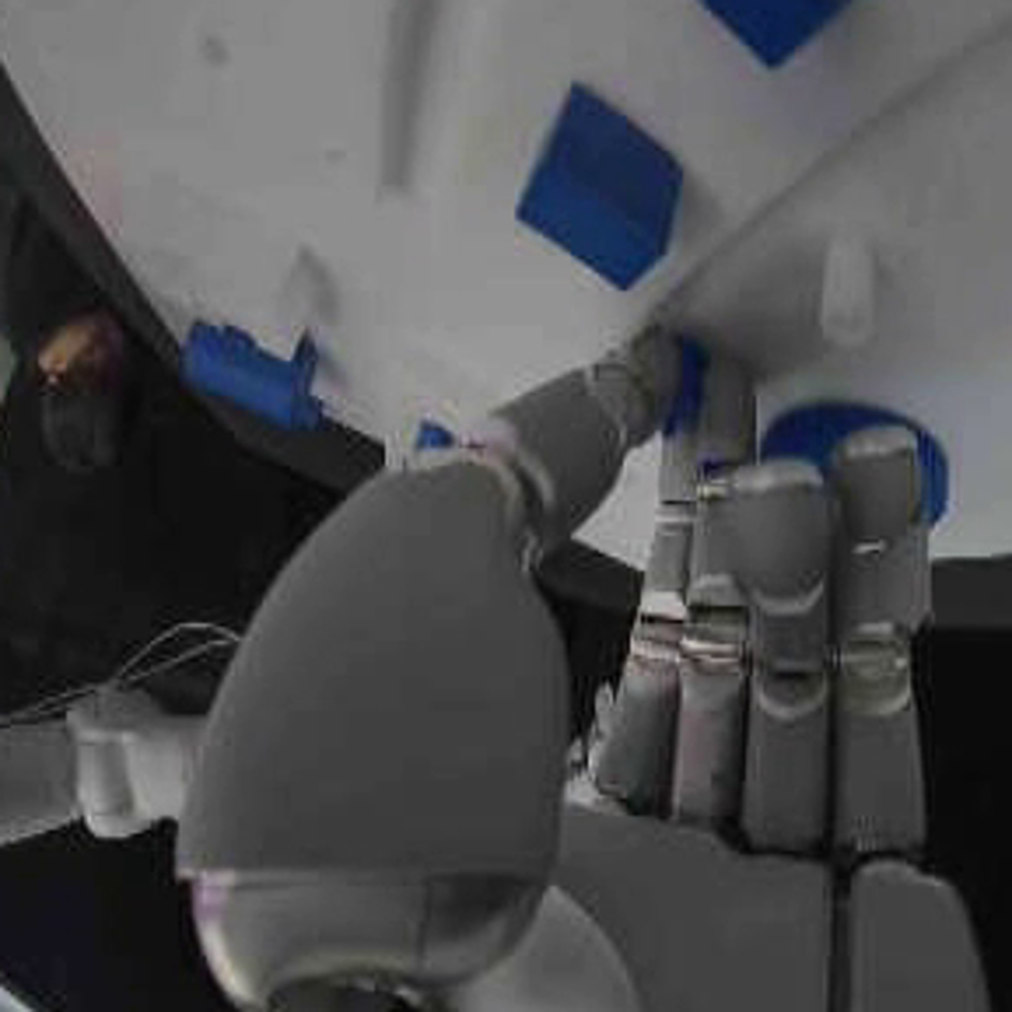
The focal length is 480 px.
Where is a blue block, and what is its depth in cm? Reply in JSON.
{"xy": [604, 187], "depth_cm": 5.8}
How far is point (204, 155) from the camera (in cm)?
8.7
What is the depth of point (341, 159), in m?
0.085
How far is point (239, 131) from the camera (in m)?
0.080
